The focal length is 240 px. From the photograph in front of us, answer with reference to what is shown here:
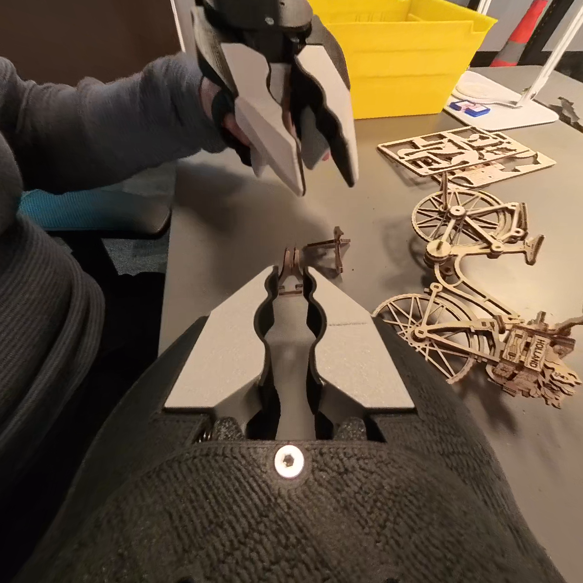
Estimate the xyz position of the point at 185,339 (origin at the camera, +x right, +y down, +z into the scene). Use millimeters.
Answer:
(-37, 17, 85)

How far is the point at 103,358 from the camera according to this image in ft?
0.767

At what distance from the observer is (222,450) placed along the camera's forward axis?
52mm

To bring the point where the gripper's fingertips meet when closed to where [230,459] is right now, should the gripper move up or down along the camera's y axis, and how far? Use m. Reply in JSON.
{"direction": "down", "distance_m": 0.048}

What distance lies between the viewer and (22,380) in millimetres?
169

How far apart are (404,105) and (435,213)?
25.2 cm

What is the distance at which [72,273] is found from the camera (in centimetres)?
23.8

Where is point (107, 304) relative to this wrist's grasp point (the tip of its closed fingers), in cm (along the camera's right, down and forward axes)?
(-20.8, 2.9, 12.4)

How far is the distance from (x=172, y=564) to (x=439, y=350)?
166mm

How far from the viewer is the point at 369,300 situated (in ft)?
0.640

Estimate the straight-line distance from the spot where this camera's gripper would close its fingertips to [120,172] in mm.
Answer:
257

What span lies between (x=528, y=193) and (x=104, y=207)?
21.57 inches

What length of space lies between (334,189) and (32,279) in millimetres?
285

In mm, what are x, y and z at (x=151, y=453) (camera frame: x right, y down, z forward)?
(-31, 36, 55)

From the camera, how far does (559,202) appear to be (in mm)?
270

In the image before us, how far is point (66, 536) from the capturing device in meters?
0.044

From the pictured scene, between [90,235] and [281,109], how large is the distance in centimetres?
35.3

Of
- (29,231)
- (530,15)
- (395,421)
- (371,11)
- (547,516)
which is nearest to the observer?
(395,421)

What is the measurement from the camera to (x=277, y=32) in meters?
0.159

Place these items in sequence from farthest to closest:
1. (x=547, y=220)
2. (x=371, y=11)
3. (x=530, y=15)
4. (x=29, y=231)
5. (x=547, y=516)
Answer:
(x=530, y=15) → (x=371, y=11) → (x=547, y=220) → (x=29, y=231) → (x=547, y=516)

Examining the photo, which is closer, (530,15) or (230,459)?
(230,459)

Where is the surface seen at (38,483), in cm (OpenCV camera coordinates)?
(-18.1, 13.7, 17.5)

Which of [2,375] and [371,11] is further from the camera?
[371,11]

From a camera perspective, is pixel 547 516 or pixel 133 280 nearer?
pixel 547 516

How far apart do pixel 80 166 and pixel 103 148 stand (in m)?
0.041

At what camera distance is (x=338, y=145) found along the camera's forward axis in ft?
0.490

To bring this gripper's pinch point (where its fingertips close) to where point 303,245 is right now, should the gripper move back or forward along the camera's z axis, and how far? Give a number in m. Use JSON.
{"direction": "forward", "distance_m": 0.073}
